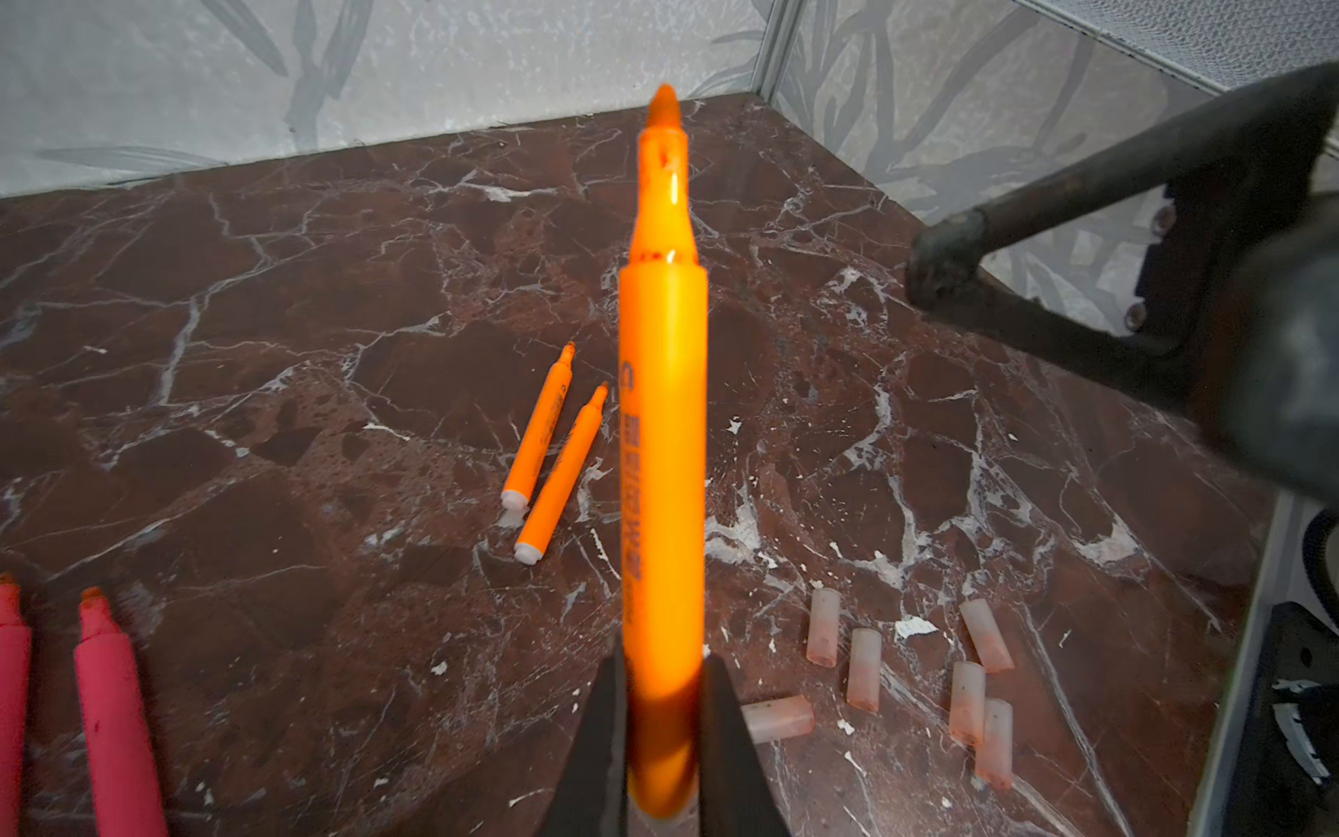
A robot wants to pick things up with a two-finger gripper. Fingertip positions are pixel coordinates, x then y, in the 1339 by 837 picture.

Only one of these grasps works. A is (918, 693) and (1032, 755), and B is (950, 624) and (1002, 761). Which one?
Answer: A

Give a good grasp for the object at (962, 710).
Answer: [[954, 647], [1004, 808]]

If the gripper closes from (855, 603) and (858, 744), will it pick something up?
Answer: Yes

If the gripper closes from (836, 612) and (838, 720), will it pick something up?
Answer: No

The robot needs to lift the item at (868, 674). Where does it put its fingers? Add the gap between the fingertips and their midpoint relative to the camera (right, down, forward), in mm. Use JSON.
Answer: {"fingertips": [[857, 619], [862, 727]], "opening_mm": 51, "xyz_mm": [105, 129, 255]}

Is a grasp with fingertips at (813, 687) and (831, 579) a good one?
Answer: Yes

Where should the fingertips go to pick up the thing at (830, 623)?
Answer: [[819, 580], [822, 683]]

